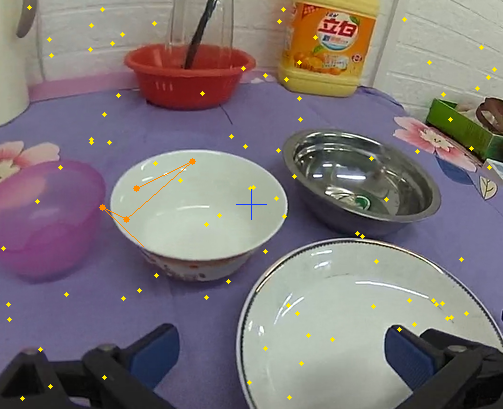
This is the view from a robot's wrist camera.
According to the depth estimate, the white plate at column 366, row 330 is 206 mm from the camera.
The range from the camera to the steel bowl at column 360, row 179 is 326 mm.
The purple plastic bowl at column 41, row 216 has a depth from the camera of 251 mm.
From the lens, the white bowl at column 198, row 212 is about 264 mm away.
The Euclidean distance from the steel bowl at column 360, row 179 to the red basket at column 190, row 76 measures 231 mm.
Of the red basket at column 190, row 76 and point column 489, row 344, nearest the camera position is point column 489, row 344.
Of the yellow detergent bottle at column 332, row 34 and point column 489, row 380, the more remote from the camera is the yellow detergent bottle at column 332, row 34.
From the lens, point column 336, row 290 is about 220 mm away.
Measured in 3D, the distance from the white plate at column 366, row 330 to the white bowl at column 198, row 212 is 146 mm.
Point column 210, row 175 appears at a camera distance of 265 mm.
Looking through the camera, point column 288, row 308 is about 200 mm away.
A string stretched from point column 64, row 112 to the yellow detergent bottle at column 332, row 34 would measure 416 mm.
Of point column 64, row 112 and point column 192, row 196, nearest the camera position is point column 192, row 196.
